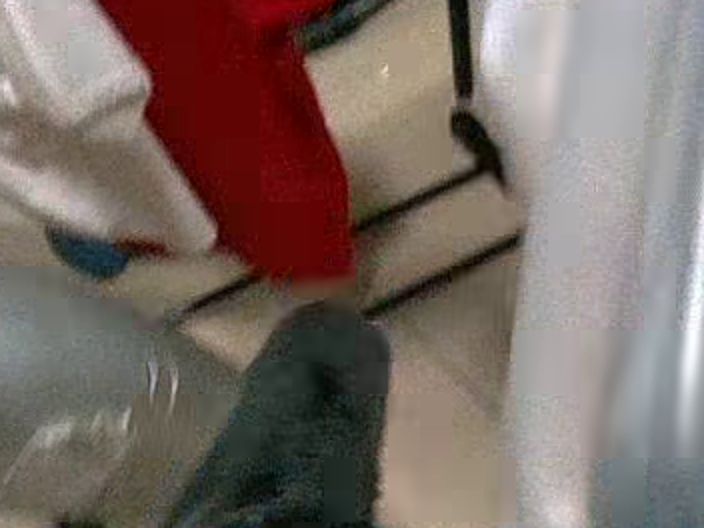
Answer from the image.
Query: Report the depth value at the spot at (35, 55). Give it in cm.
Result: ~59.3 cm.
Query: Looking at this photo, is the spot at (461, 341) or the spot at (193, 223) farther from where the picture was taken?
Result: The spot at (461, 341).
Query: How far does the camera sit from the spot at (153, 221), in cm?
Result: ~76.1 cm.
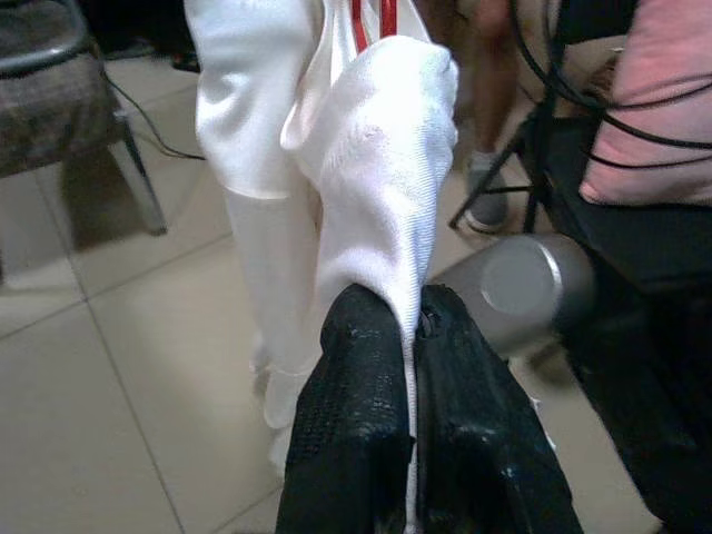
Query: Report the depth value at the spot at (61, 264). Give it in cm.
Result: ~105.1 cm.
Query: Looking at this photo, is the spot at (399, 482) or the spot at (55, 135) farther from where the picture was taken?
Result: The spot at (55, 135).
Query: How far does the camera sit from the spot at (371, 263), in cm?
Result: ~8.2 cm.
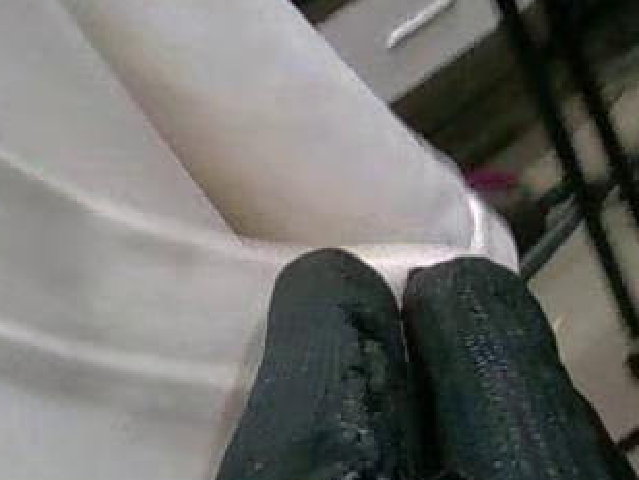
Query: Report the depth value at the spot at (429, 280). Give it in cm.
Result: ~8.6 cm.
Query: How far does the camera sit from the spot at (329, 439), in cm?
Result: ~6.1 cm.
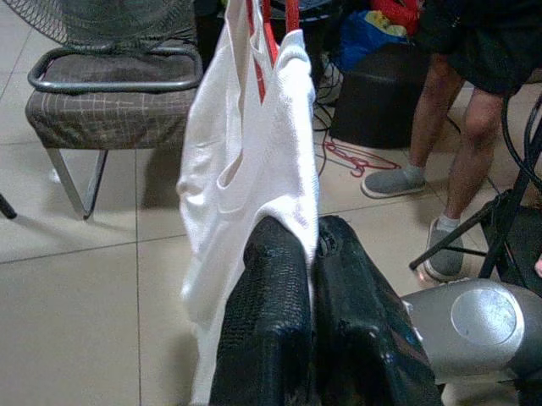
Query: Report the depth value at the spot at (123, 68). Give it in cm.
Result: ~95.9 cm.
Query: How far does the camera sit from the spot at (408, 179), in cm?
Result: ~130.1 cm.
